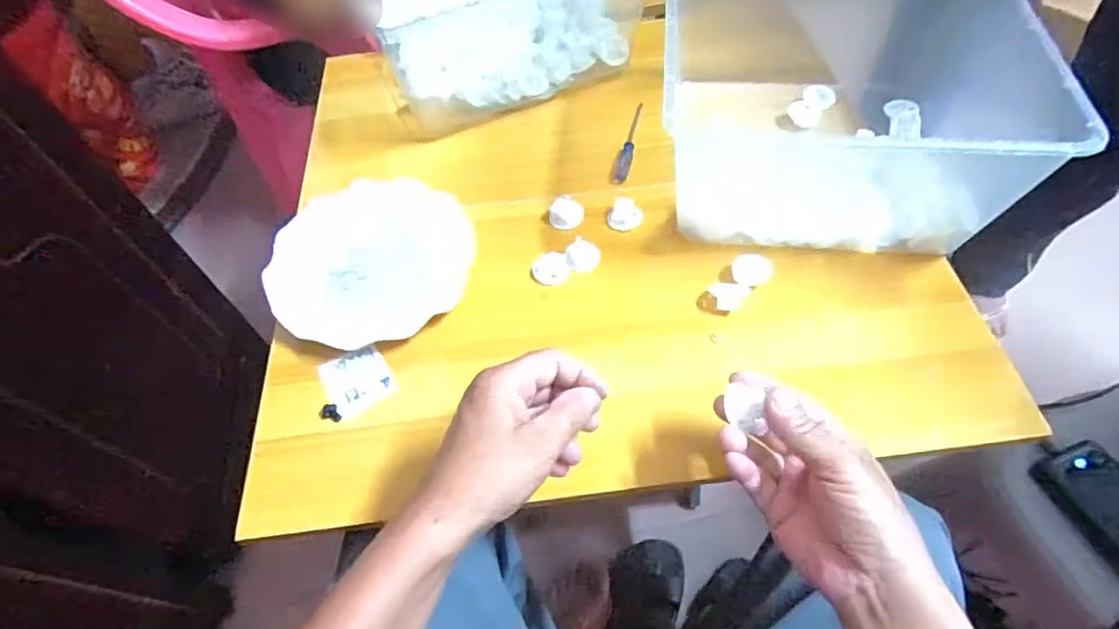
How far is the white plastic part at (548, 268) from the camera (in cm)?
53.5
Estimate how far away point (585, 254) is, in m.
0.54
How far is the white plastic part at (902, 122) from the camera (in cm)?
59.9
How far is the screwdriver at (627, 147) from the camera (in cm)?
62.0
